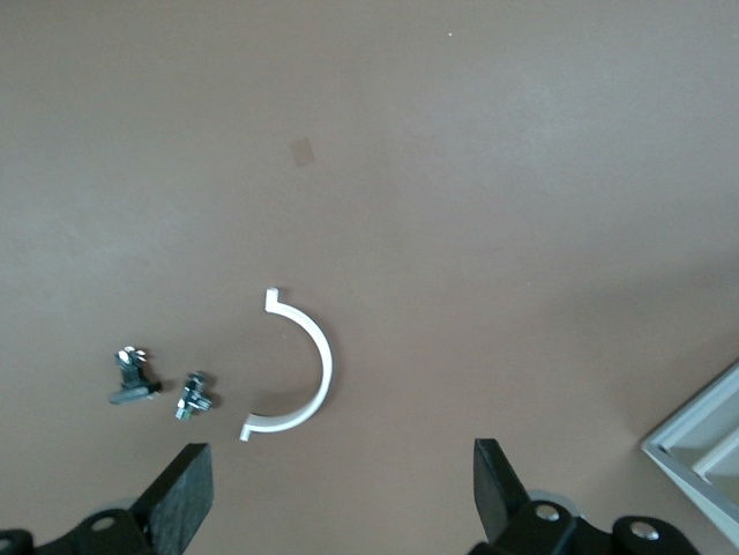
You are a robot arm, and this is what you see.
What is the distance between the camera and the spot at pixel column 550, row 121, in inches? Use a full sentence. -> From where the picture was taken, the spot at pixel column 550, row 121 is about 20.3 inches away.
From the camera, how far is the spot at pixel column 36, row 95, in inches? Use a full sentence. -> The distance from the camera to the spot at pixel column 36, row 95 is 20.3 inches.
Where along the depth axis is the spot at pixel column 333, row 341, counting from the camera, in inches? Use a full sentence. -> In camera coordinates, the spot at pixel column 333, row 341 has a depth of 21.8 inches.
